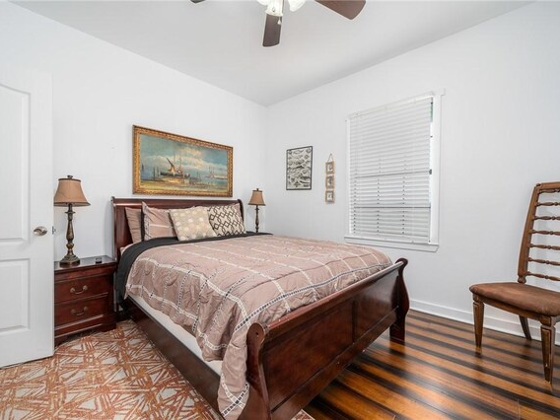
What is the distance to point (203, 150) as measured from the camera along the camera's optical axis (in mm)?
3765

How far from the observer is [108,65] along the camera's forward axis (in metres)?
2.89

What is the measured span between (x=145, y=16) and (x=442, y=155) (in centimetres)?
325

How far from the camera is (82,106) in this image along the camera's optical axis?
107 inches

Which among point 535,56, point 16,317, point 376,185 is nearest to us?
point 16,317

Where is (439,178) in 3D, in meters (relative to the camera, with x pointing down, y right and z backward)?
(-0.33, 1.69, -2.90)

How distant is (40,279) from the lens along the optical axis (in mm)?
2048

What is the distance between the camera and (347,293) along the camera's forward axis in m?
1.60

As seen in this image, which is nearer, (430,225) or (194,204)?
(430,225)

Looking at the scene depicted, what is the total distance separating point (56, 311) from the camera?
2.20 meters

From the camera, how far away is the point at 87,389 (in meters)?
1.69

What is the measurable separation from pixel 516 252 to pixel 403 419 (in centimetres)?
194

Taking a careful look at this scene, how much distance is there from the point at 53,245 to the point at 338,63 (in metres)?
3.58

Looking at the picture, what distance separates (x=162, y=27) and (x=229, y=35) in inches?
25.8

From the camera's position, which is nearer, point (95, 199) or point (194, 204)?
point (95, 199)

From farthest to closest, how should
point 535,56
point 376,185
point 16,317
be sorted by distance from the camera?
point 376,185 > point 535,56 > point 16,317

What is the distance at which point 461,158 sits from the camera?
2.77 meters

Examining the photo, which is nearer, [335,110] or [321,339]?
[321,339]

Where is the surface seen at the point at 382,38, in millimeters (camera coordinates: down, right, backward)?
(-1783, 1060, -2827)

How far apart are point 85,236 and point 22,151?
1.04 meters

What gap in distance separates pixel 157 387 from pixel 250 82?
3.67 metres

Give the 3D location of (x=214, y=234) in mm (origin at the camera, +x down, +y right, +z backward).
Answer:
(285, -777, -3147)

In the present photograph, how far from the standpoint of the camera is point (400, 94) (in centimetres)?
316
